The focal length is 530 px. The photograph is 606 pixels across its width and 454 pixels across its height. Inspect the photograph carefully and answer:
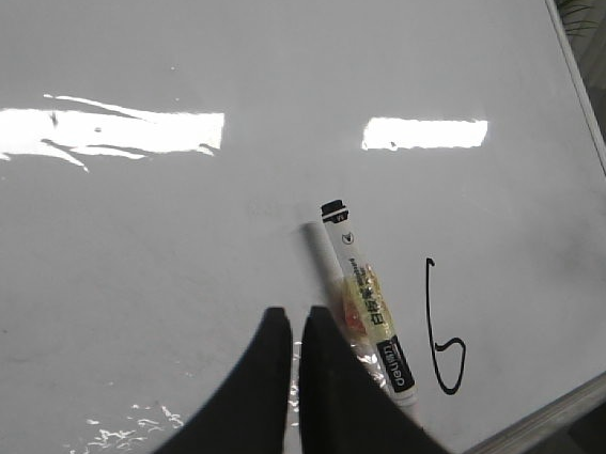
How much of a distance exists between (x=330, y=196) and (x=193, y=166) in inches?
3.64

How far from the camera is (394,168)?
371 millimetres

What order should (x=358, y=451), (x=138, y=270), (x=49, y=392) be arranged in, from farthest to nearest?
(x=138, y=270) → (x=49, y=392) → (x=358, y=451)

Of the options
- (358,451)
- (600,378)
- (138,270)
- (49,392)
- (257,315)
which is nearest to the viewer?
(358,451)

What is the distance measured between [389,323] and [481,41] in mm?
303

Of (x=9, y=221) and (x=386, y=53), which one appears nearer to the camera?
(x=9, y=221)

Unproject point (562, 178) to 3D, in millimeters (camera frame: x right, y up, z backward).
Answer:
(242, 45, -494)

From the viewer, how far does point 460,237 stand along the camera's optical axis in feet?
1.294

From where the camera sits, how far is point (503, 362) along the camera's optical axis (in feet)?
1.285

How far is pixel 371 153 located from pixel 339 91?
0.157 feet

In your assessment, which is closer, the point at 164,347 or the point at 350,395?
the point at 350,395

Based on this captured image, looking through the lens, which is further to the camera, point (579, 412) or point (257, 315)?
point (579, 412)

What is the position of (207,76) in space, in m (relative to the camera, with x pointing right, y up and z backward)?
(-0.054, 0.086, -0.296)

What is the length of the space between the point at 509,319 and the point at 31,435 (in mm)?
324

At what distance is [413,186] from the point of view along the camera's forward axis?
14.86 inches

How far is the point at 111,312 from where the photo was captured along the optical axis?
243mm

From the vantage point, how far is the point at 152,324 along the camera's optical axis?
0.830 ft

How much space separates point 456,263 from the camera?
386mm

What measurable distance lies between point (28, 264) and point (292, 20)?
8.66 inches

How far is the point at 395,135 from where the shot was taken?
37.8 cm

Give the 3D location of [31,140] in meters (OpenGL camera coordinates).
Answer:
(-0.122, 0.039, -0.236)

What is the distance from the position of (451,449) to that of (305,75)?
0.840 feet

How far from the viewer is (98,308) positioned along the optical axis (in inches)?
9.46
